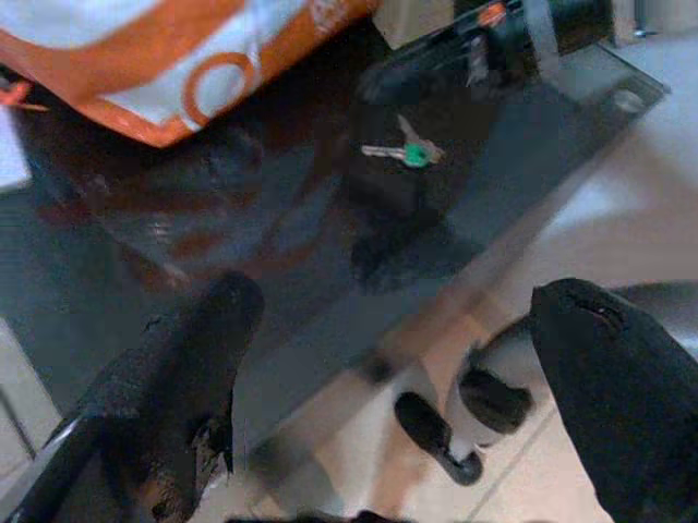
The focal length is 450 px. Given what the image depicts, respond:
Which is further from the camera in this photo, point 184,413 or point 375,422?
point 375,422

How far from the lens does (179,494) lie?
2.67 inches

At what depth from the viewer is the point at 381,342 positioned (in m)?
0.258

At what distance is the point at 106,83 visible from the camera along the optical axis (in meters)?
0.267

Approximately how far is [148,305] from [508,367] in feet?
1.117

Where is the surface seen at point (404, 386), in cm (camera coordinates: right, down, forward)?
(10.2, 23.7, 84.0)

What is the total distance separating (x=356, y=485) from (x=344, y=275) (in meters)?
0.609

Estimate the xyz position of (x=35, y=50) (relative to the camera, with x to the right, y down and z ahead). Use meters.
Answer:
(-0.174, -0.117, 0.245)

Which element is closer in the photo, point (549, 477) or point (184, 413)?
point (184, 413)

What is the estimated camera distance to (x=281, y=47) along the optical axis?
1.073 ft

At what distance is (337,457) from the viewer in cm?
77.4

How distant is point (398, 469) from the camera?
77.2 centimetres

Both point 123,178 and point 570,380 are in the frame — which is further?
point 123,178

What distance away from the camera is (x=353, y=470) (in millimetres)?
765

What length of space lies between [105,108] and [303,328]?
0.190m

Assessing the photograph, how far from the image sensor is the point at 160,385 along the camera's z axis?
0.063 meters

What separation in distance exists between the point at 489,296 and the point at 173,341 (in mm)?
867
